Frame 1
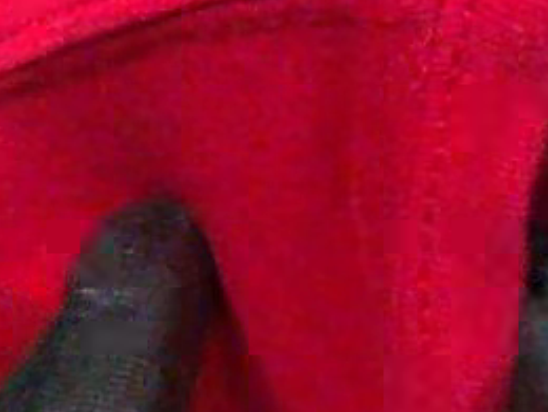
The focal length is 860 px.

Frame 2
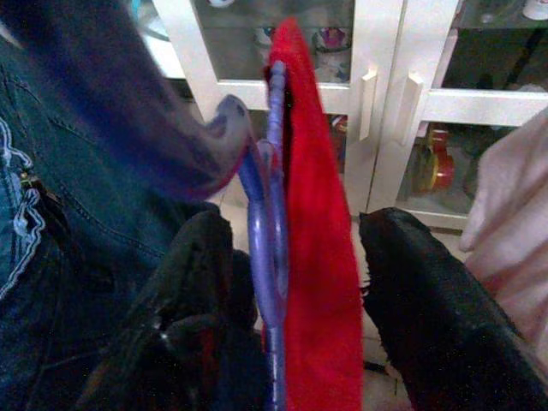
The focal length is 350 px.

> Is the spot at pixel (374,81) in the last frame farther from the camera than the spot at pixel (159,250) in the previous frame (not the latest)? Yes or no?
yes
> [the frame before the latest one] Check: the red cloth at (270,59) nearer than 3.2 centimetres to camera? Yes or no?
no
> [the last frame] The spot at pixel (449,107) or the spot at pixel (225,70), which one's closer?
spot at pixel (449,107)
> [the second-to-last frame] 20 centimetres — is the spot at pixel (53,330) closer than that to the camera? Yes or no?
yes
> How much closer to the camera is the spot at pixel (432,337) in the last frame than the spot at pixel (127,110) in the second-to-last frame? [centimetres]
2.7
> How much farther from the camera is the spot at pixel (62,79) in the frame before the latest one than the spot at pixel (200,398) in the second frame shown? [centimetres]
2.8
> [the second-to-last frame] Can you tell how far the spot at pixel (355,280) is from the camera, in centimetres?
7.7
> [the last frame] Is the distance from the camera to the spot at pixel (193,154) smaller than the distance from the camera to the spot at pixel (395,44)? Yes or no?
yes
